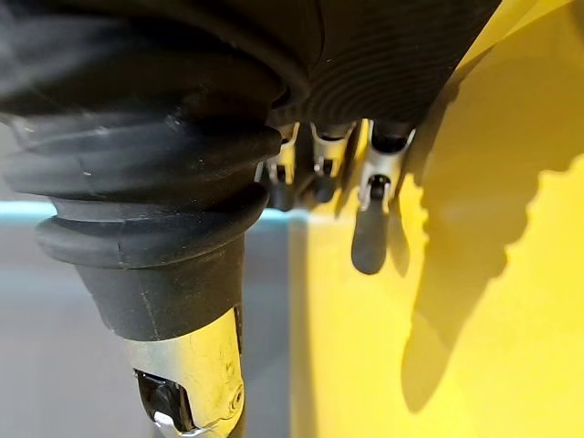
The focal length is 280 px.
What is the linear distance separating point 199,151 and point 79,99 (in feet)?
0.066

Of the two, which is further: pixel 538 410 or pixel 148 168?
pixel 538 410

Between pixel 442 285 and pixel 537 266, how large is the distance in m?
0.040

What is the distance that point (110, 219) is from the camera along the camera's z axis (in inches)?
2.34

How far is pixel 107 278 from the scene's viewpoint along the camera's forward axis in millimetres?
64

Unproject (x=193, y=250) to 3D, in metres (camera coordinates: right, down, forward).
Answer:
(-0.020, 0.005, 0.061)

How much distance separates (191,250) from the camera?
0.197 feet

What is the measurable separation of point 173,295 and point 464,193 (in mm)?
120

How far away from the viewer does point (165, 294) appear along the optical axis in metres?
0.068

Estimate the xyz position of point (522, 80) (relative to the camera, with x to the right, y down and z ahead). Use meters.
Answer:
(0.075, -0.047, 0.086)

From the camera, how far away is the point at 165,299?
6.9cm

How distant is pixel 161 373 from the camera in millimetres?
81

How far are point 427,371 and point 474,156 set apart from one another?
10.2cm

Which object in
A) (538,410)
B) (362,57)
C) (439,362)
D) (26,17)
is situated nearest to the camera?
(26,17)

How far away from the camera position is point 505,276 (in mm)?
103

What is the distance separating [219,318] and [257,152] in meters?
0.048

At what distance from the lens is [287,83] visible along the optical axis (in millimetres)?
63

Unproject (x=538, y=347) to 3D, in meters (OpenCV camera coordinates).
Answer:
(0.085, 0.039, 0.091)

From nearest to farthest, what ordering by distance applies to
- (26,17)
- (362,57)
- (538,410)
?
(26,17)
(362,57)
(538,410)

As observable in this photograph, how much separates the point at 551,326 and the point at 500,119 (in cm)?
7.2

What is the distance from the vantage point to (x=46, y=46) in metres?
0.040

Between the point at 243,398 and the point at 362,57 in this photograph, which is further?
the point at 243,398
